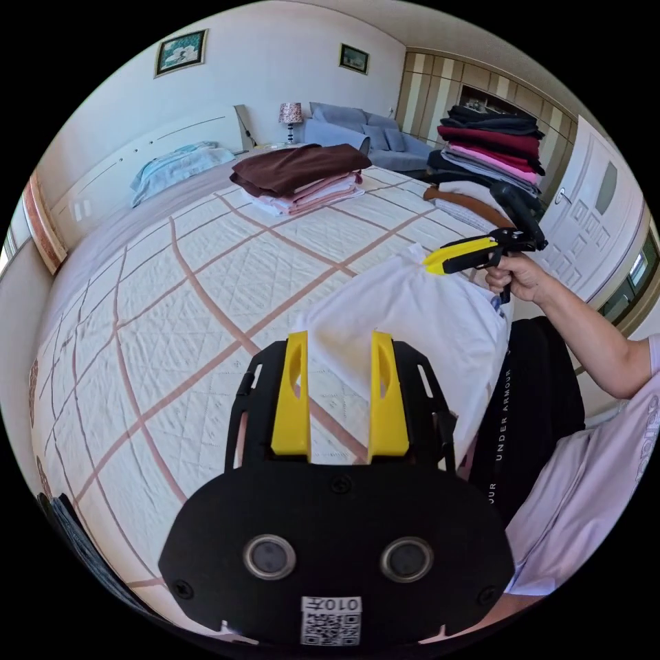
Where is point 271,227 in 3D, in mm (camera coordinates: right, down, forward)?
(-130, -229, 357)

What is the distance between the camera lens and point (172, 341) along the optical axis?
8.50 inches

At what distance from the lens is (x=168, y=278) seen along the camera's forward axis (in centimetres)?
27.9

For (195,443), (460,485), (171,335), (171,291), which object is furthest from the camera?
(171,291)

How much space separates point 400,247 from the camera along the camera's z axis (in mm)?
338

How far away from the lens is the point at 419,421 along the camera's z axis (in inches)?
2.70

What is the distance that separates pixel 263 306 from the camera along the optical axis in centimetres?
25.0

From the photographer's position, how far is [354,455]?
0.542 ft

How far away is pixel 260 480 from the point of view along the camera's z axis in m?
0.046

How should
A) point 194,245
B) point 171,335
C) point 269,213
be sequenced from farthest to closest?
point 269,213
point 194,245
point 171,335

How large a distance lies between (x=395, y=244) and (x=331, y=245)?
12.8cm

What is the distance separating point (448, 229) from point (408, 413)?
546 mm

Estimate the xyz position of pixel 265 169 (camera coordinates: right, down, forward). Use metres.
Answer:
(-0.152, -0.375, 0.319)

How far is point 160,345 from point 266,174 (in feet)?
1.271

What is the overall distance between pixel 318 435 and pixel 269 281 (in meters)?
0.222

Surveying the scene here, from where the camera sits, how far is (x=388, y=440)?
64mm

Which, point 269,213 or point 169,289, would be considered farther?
point 269,213

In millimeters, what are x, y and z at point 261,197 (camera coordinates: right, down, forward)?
(-164, -320, 358)

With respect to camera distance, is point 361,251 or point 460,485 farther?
point 361,251

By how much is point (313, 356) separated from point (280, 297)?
0.101 metres

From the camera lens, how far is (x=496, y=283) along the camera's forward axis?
24.6cm

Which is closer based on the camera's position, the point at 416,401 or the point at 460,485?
the point at 460,485

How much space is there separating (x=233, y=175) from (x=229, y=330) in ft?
1.449
